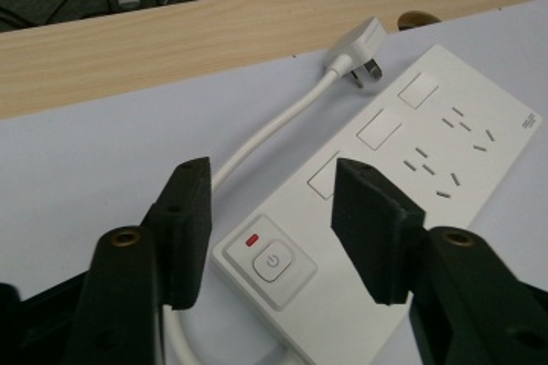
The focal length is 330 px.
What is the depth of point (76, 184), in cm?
18.5
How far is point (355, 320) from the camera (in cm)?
14.7
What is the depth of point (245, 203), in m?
0.192
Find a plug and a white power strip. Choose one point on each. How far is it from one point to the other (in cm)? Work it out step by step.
Plug: at (350, 53), depth ≈ 20.9 cm
White power strip: at (442, 131), depth ≈ 19.5 cm
Offset in the image plane ≈ 7.2 cm
Depth offset = 20.9 - 19.5 = 1.4 cm
Distance = √(offset in the image plane² + depth offset²) = √(7.2² + 1.4²) = 7.3 cm
